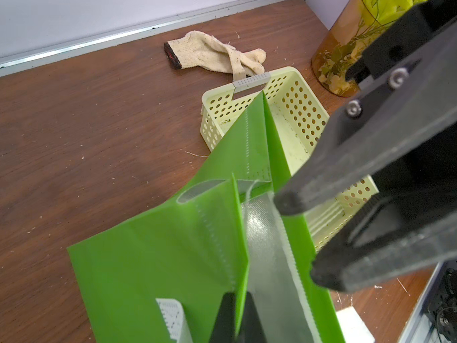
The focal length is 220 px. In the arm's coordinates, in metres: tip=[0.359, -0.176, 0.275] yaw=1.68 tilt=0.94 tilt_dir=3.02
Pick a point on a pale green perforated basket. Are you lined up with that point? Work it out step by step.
Pale green perforated basket: at (300, 116)
Where the gripper would land if it went straight down: (230, 296)
Gap right in the image ≈ 0.216 m
Gap up in the image ≈ 0.289 m
Image right, in the arm's axes = (cos(yaw), sin(yaw)) = (cos(1.68), sin(1.68)) = (-0.109, 0.994)
Image up, in the arm's axes = (-sin(yaw), cos(yaw)) = (-0.994, -0.109)
Move = gap right * image right + gap up * image up = 0.216 * (-0.109, 0.994) + 0.289 * (-0.994, -0.109) = (-0.311, 0.183) m
New position = tip + move = (0.359, -0.176) + (-0.311, 0.183) = (0.048, 0.007) m
Distance to move = sqrt((-0.311)^2 + 0.183^2) = 0.361 m
Lined up (within 0.02 m)? 0.361 >= 0.02, so no
